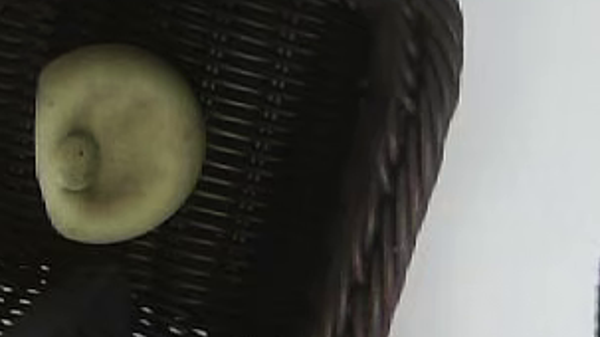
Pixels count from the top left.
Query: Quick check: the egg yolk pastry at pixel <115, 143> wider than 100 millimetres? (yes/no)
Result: no
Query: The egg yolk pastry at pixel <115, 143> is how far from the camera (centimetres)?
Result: 31.3 centimetres
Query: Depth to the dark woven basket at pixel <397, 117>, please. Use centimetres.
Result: 21.8 centimetres
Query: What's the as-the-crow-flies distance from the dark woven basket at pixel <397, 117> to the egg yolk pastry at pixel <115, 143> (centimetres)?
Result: 12.6 centimetres
